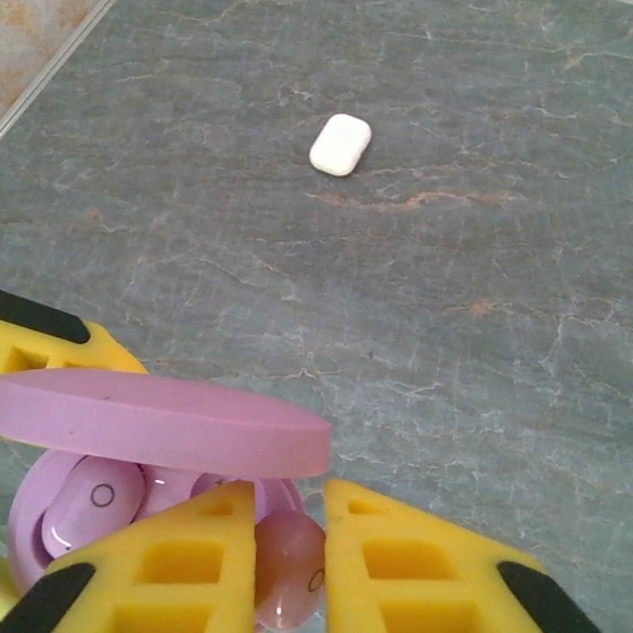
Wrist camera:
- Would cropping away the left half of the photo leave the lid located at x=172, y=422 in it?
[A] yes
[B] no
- B
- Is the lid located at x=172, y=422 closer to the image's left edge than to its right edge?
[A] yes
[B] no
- A
